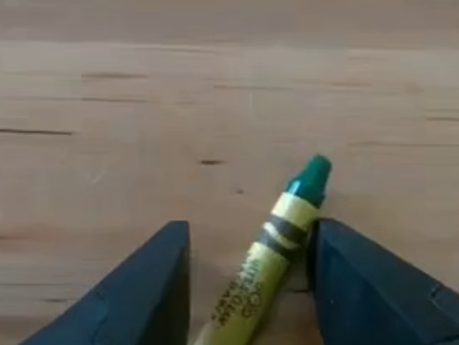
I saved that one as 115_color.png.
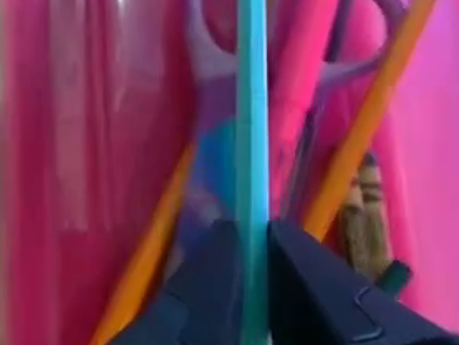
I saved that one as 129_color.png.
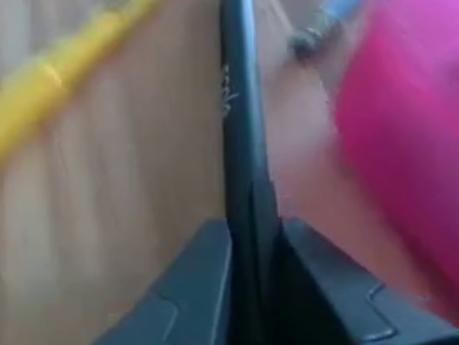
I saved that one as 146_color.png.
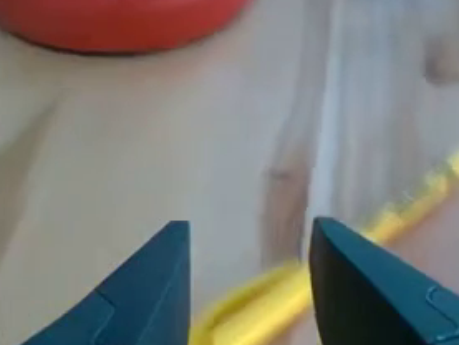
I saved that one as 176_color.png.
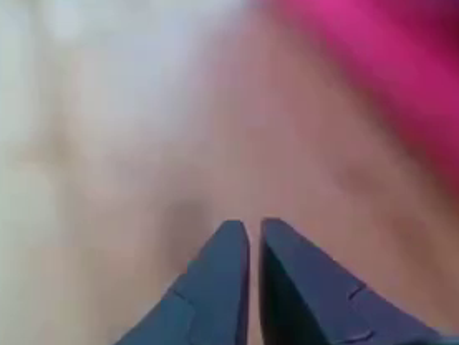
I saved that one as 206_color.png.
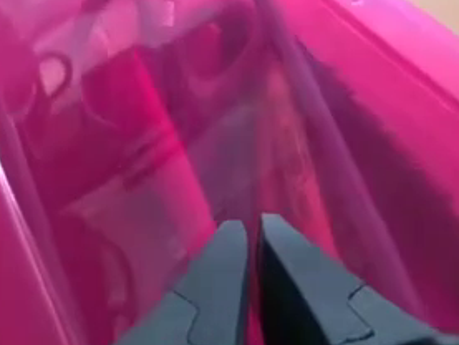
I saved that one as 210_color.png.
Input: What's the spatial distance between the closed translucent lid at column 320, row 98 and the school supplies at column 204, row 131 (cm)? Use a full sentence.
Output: As the crow flies, the closed translucent lid at column 320, row 98 to the school supplies at column 204, row 131 is 4.1 centimeters.
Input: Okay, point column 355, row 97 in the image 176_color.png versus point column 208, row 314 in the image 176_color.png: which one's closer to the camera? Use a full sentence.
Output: Of point column 355, row 97 in the image 176_color.png and point column 208, row 314 in the image 176_color.png, the shallower in depth is point column 208, row 314 in the image 176_color.png.
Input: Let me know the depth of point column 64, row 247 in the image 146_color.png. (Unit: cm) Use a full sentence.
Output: Point column 64, row 247 in the image 146_color.png sits 10.8 centimeters from the camera.
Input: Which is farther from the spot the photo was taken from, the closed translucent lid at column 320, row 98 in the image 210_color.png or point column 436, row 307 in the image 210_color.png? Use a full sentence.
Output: For the closed translucent lid at column 320, row 98 in the image 210_color.png versus point column 436, row 307 in the image 210_color.png, the deeper object is the closed translucent lid at column 320, row 98 in the image 210_color.png.
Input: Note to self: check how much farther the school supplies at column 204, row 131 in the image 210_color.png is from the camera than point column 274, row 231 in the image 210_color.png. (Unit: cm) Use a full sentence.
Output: From the viewpoint, the school supplies at column 204, row 131 in the image 210_color.png is farther than point column 274, row 231 in the image 210_color.png by approximately 8.5 centimeters.
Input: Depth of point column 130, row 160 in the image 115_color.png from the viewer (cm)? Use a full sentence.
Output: The z-distance from the camera to point column 130, row 160 in the image 115_color.png is 11.2 centimeters.
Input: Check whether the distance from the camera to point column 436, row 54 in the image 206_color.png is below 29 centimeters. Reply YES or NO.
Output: YES
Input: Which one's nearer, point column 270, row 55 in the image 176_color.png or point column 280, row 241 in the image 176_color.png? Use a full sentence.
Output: In the depth comparison of point column 270, row 55 in the image 176_color.png and point column 280, row 241 in the image 176_color.png, the closer one is point column 280, row 241 in the image 176_color.png.
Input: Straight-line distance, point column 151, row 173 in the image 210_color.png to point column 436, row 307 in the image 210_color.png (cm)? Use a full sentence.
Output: The estimated distance from point column 436, row 307 in the image 210_color.png to point column 151, row 173 in the image 210_color.png is 9.3 centimeters.
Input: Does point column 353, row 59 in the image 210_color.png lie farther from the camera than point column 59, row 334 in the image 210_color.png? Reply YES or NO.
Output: YES
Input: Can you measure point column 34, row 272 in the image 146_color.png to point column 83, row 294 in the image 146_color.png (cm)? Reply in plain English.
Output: Straight-line distance, point column 34, row 272 in the image 146_color.png to point column 83, row 294 in the image 146_color.png: 1.1 centimeters.
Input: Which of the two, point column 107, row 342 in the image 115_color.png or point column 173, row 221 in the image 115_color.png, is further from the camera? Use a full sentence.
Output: Of the pair point column 107, row 342 in the image 115_color.png and point column 173, row 221 in the image 115_color.png, the one farther out is point column 173, row 221 in the image 115_color.png.
